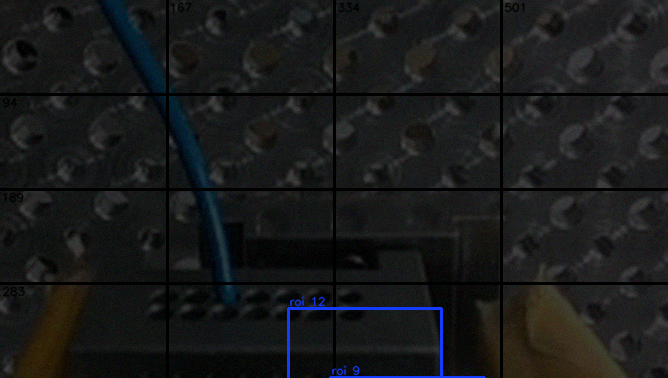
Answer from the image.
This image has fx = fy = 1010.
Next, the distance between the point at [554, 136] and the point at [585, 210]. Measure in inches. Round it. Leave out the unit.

1

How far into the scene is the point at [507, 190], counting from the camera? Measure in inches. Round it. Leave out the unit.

11

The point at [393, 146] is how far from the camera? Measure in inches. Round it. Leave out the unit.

10

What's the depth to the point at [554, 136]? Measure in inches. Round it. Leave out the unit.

10

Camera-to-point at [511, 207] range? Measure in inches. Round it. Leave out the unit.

11

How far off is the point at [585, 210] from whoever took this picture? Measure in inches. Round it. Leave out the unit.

11

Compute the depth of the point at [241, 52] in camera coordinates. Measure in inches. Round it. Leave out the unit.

10

